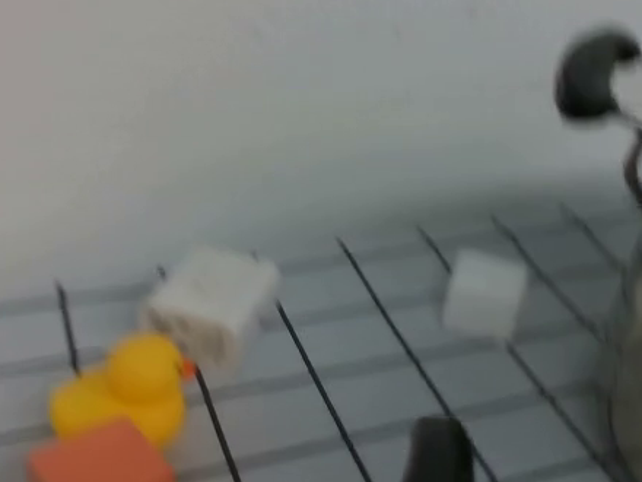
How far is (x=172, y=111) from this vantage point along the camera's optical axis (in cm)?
42.8

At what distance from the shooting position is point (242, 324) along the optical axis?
394 millimetres

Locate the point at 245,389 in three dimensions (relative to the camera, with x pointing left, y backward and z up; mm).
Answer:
(33, -392, -66)

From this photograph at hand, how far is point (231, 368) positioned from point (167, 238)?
0.312 ft

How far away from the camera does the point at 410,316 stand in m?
0.449

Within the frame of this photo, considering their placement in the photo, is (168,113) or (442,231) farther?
(442,231)

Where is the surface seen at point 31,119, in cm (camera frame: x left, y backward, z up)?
(12.9, -40.3, 5.4)

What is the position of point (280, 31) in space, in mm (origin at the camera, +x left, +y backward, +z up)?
(19, -429, 101)

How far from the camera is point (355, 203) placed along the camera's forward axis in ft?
1.650

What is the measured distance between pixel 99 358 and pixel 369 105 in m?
0.191

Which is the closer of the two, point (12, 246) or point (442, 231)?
point (12, 246)

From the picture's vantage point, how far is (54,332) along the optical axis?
0.415 metres

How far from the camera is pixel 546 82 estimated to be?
0.511 metres

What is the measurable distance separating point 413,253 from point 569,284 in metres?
0.088

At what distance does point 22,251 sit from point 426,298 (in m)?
0.204

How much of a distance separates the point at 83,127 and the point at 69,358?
0.106m

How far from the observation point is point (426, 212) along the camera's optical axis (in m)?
0.529

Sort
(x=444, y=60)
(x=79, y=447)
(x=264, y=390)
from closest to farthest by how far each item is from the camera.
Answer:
(x=79, y=447) < (x=264, y=390) < (x=444, y=60)

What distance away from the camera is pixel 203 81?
426 millimetres

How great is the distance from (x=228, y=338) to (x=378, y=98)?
0.529ft

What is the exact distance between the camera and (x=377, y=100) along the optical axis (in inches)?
18.58

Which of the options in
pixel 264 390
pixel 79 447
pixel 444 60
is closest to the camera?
pixel 79 447

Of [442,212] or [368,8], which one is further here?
[442,212]
